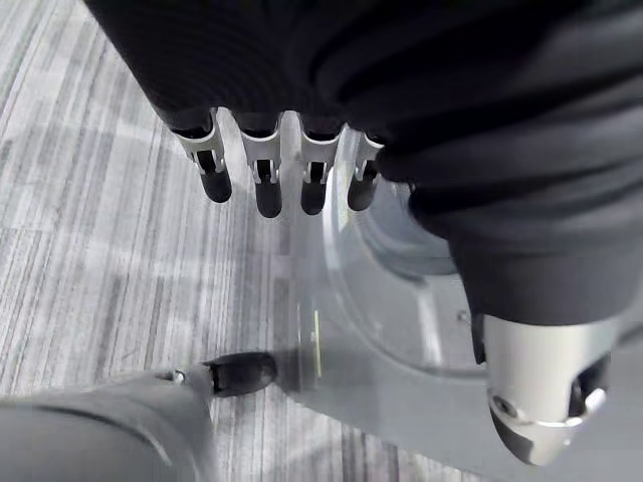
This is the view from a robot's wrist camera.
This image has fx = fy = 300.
Is point x=169, y=142 more remote from the camera than point x=560, y=294? Reply YES or NO. Answer: YES
Is point x=254, y=138 more remote from the camera than point x=8, y=276? Reply YES or NO. Answer: NO
what's the real distance point x=169, y=142 to point x=560, y=294
Report lengths in metres. A rough figure will do. Tell me briefly. Answer: The distance separating point x=169, y=142 and point x=560, y=294 is roughly 0.73 m.
Compute the depth of point x=139, y=342 in camera coordinates. Report lengths in metres. A rough figure will do. Tell me briefly. Answer: The estimated depth of point x=139, y=342 from the camera is 0.51 m.
What's the distance to point x=87, y=348 from the camera position in metres? A rough figure will do. Tell me briefly. Answer: In camera coordinates, point x=87, y=348 has a depth of 0.49 m.
How far is point x=260, y=301 from me, looking through this camera in metres? A rough figure will do. Tell me briefly. Answer: From where the picture was taken, point x=260, y=301 is about 0.58 m away.
How far does point x=260, y=301 sit from point x=8, y=276 in metres? A rough figure will do. Tell me briefly. Answer: As the crow flies, point x=8, y=276 to point x=260, y=301 is 0.41 m.
